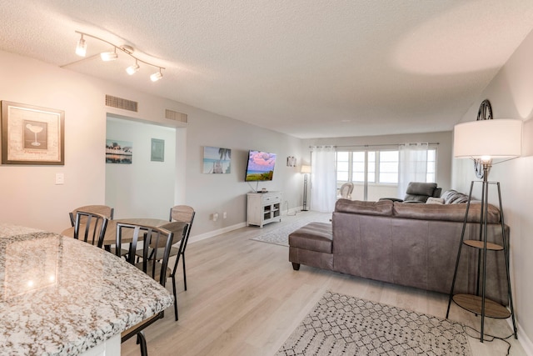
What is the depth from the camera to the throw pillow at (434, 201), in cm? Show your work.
Edges: (426, 200), (444, 201)
Actual span across the view ~ 30.1 cm
Span in pixels = sqrt((444 - 426)**2 + (201 - 200)**2) = 18 px
Focal length ~ 270 px
Distance from the camera = focal length * actual span / span in pixels = 270 * 30.1 / 18 = 451.5 cm
